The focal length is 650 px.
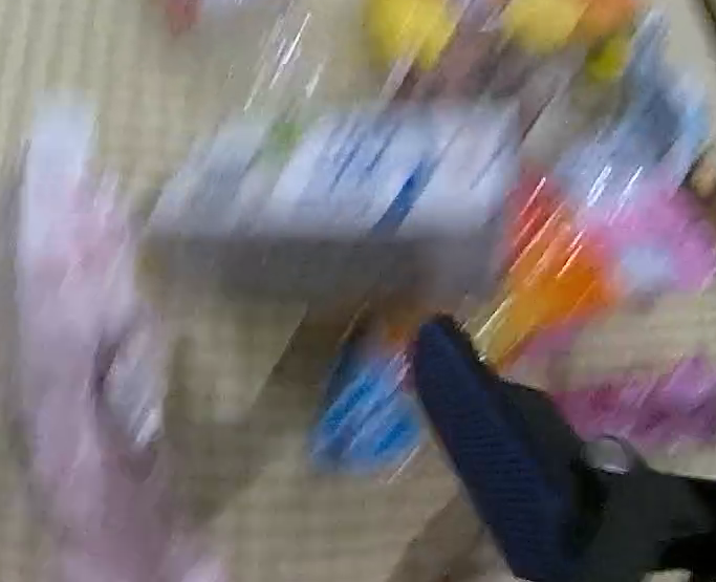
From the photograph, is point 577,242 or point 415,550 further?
point 415,550

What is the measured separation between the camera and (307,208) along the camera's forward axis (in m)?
0.175

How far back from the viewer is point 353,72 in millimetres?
290

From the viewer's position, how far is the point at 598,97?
342 millimetres

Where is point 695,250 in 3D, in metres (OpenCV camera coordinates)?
(0.162, -0.009, 0.276)

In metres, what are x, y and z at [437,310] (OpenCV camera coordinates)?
(0.024, 0.006, 0.190)

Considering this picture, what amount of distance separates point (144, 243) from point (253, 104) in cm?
7.9

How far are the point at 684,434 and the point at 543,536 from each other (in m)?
0.206

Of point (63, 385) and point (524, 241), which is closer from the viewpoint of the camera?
point (63, 385)

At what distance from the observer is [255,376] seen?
23.7cm

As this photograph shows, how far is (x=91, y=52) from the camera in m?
0.236

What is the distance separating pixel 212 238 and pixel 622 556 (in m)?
0.151

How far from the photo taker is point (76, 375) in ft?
0.564

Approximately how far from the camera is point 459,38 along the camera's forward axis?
217 mm

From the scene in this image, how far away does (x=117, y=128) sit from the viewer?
0.235 m

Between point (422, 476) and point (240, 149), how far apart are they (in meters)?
0.150

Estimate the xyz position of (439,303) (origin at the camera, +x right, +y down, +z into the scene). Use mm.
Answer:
(24, 4, 188)

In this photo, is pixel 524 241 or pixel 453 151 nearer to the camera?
pixel 453 151

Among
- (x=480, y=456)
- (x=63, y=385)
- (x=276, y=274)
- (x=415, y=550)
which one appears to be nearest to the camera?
(x=480, y=456)

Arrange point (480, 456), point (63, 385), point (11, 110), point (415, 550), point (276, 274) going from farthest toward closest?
point (415, 550) → point (11, 110) → point (276, 274) → point (63, 385) → point (480, 456)

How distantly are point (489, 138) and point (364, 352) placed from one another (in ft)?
0.236

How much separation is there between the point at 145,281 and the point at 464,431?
157mm

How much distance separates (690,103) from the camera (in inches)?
12.92
